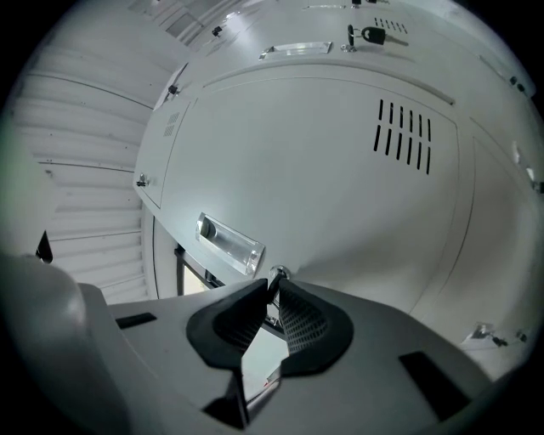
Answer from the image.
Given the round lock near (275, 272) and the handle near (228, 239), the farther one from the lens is the handle.
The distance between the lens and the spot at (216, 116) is 16 cm.
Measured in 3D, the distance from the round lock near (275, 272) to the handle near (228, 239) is 7 cm.
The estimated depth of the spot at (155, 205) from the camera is 26 cm.
